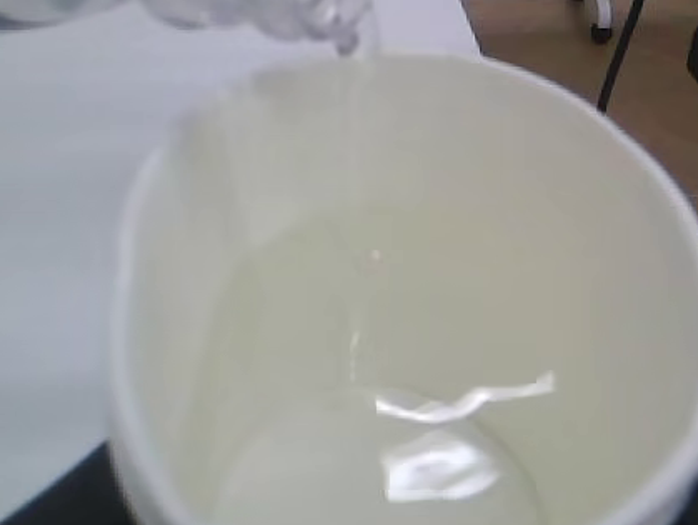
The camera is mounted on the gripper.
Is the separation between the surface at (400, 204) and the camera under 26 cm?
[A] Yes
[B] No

A

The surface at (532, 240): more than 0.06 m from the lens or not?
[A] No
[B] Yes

B

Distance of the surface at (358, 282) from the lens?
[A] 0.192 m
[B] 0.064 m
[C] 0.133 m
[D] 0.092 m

C

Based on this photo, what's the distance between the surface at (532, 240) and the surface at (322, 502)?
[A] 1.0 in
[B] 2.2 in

B

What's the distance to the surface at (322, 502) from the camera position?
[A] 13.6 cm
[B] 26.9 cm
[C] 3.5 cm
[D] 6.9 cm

A

